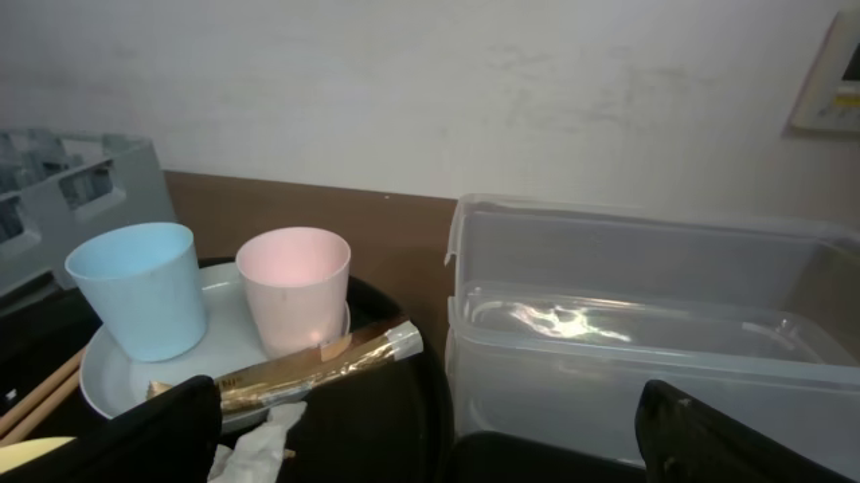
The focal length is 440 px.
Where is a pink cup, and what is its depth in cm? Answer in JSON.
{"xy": [293, 259], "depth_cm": 33.3}
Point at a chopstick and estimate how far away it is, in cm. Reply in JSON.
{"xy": [46, 393], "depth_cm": 29.3}
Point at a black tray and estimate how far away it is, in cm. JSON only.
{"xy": [371, 435], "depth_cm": 27.7}
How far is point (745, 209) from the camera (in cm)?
57.1
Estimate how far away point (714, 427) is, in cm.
7.1
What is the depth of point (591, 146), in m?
0.565
